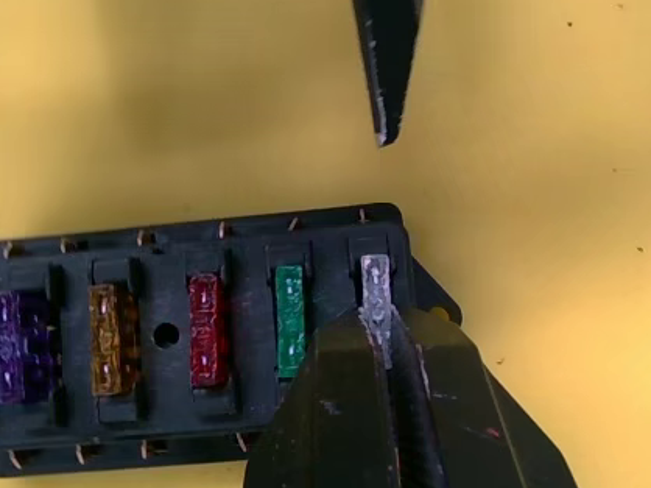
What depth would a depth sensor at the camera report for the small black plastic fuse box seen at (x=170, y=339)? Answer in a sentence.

The depth of the small black plastic fuse box seen at (x=170, y=339) is 12.4 centimetres.

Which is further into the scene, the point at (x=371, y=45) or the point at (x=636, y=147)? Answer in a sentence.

Measured from the camera, the farther of the point at (x=371, y=45) and the point at (x=636, y=147) is the point at (x=636, y=147).

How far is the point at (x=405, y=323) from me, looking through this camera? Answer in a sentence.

The picture puts the point at (x=405, y=323) at a depth of 9.5 centimetres.

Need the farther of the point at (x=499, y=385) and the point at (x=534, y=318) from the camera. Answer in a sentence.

Comparing the point at (x=499, y=385) with the point at (x=534, y=318), the object at greater depth is the point at (x=534, y=318).

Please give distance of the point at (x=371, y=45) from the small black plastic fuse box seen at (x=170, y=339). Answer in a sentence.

Between the point at (x=371, y=45) and the small black plastic fuse box seen at (x=170, y=339), the distance is 6.9 centimetres.

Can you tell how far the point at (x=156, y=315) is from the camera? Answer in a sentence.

From the viewpoint of this photo, the point at (x=156, y=315) is 12.1 centimetres away.

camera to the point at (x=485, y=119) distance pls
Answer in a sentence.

The point at (x=485, y=119) lies at roughly 13.8 centimetres from the camera.

